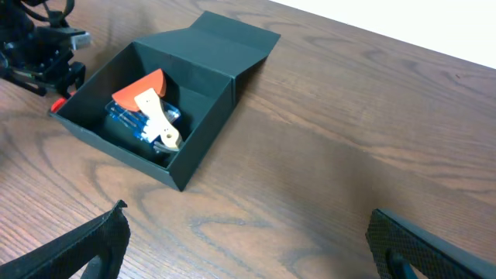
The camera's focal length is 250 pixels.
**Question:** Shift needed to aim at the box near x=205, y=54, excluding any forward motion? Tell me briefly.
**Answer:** 75 millimetres left and 20 millimetres up.

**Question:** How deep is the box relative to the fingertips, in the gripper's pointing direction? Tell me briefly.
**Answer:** Something like 405 millimetres.

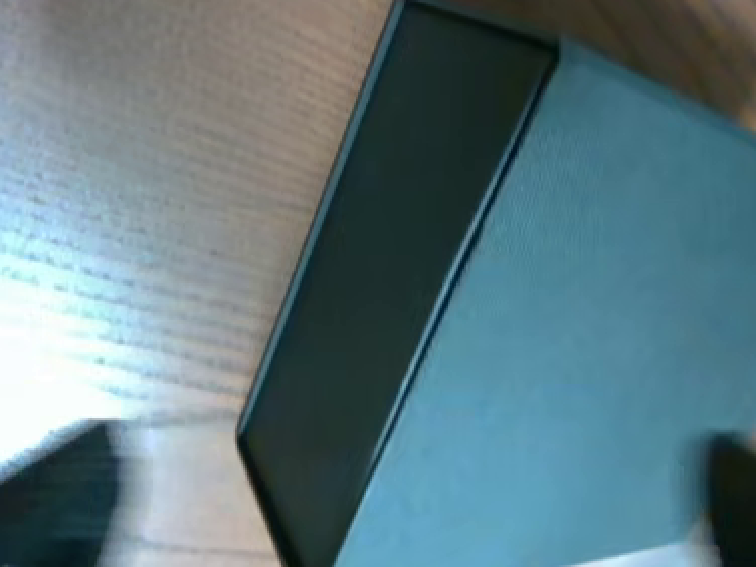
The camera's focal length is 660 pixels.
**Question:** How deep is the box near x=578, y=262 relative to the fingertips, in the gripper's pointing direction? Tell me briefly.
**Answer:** Something like 89 millimetres.

